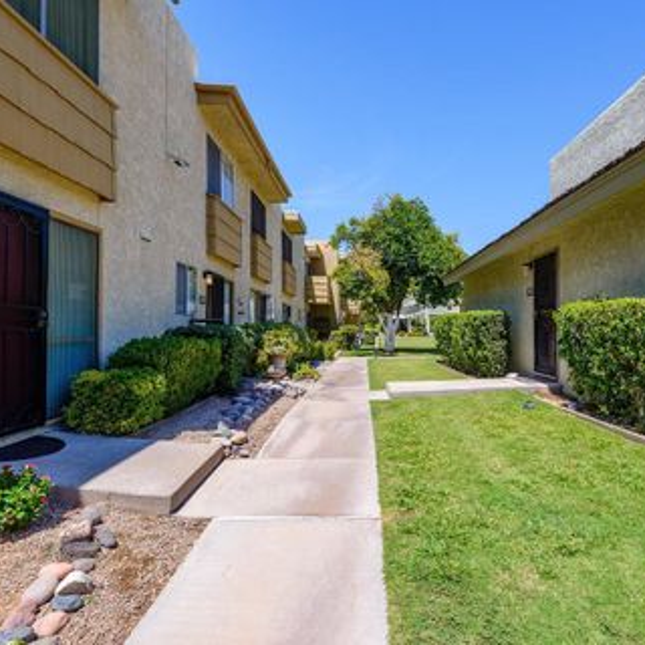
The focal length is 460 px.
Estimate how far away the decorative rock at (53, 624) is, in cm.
242.6
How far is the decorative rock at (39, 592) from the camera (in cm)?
266.2
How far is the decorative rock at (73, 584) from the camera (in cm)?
270.3
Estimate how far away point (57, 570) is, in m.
2.859
